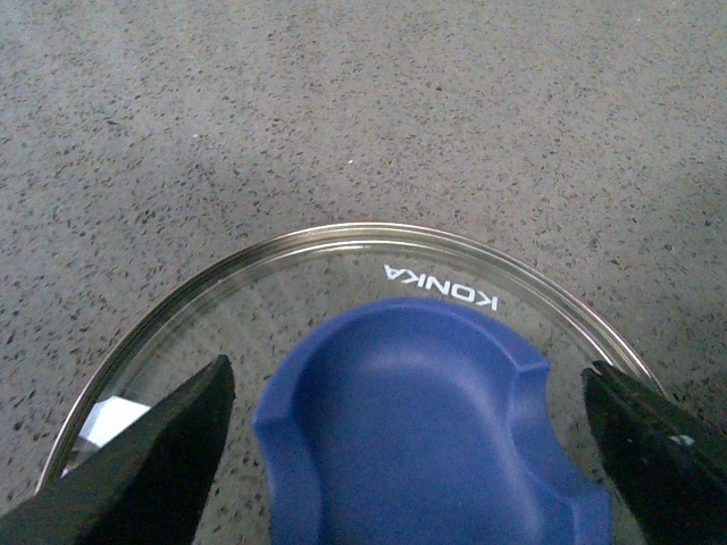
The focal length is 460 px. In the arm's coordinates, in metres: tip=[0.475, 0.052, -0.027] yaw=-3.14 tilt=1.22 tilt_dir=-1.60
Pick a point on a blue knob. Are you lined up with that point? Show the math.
Blue knob: pixel (420, 432)
Going straight down, the gripper lands at: (402, 374)
Gap right in the picture ~ 0.000 m
Gap up in the picture ~ -0.017 m
Picture right, in the arm's axes = (cos(yaw), sin(yaw)) = (cos(-3.14), sin(-3.14)) = (-1.000, -0.002)
Picture up, in the arm's axes = (-sin(yaw), cos(yaw)) = (0.002, -1.000)
Move = gap right * picture right + gap up * picture up = 0.000 * (-1.000, -0.002) + (-0.017) * (0.002, -1.000) = (0.000, 0.017) m
New position = tip + move = (0.475, 0.052) + (0.000, 0.017) = (0.475, 0.069) m
Length of the move = sqrt(0.000**2 + 0.017**2) = 0.017 m
Lined up (within 0.02 m)? 0.017 < 0.02, so yes
